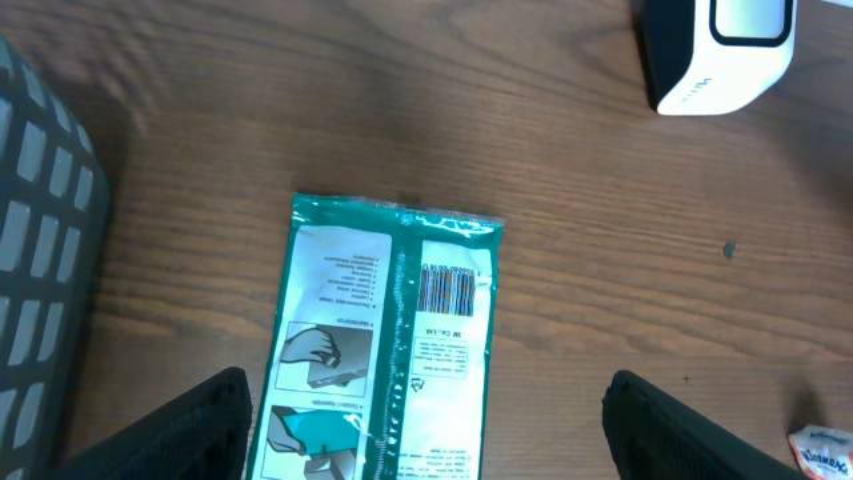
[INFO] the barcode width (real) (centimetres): 3.4
